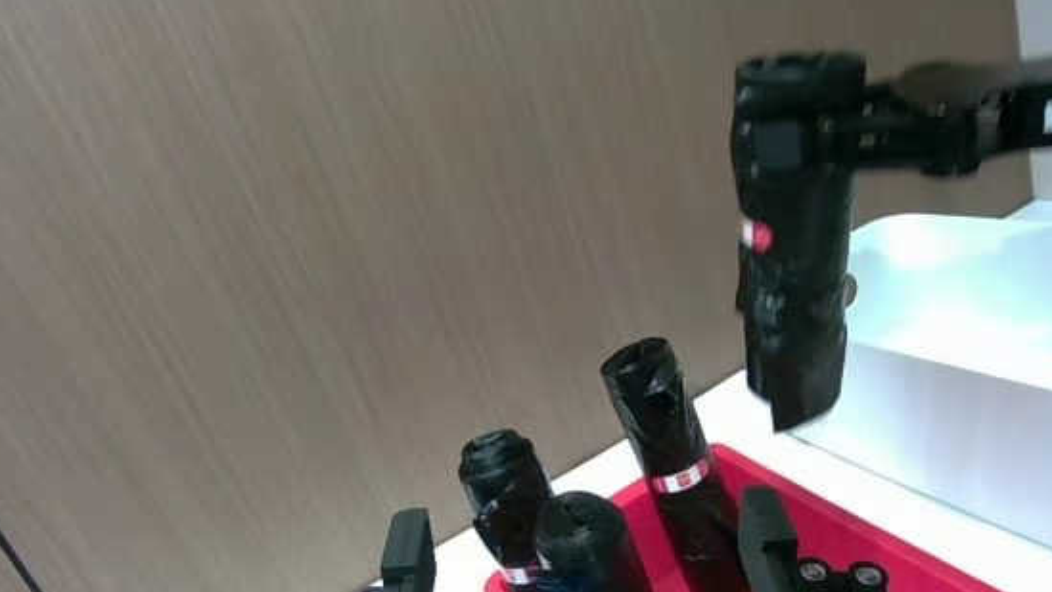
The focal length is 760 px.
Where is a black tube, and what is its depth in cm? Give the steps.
Location: (642, 376)
Edges: (648, 486), (713, 459)
Apparent size = sqrt((713 - 648)**2 + (486 - 459)**2) = 70 px
Physical size ~ 4.0 cm
Distance = focal length * physical size / apparent size = 760 * 4.0 / 70 = 43.4 cm
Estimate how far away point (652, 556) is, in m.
0.473
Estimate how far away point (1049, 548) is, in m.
0.406
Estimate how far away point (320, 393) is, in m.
0.532
